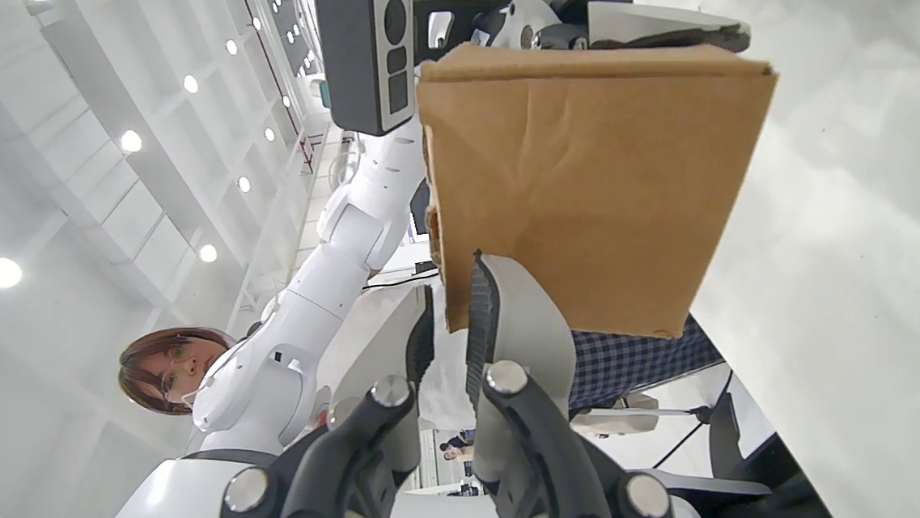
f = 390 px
Operator: Before I do anything, I need to know how wide the cardboard at (601,170) is. Use inches. A rough figure will do. Number only.
Robot: 4
